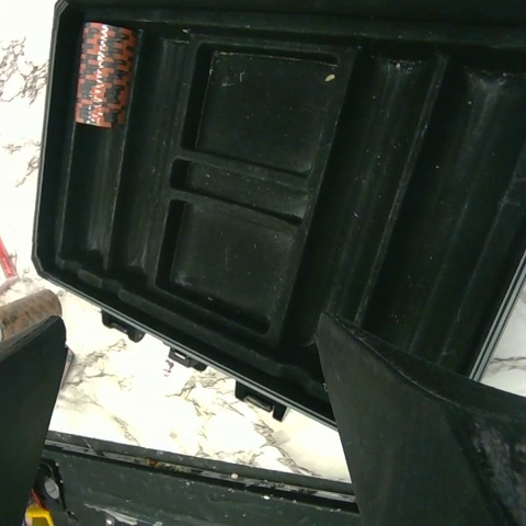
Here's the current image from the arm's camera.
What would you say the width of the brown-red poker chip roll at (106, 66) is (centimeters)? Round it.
Around 4 cm.
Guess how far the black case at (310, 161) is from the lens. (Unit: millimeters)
Around 263 mm.
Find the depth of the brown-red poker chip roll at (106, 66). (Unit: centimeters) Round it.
Around 29 cm.
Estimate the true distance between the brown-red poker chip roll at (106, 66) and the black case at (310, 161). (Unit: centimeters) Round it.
Around 15 cm.
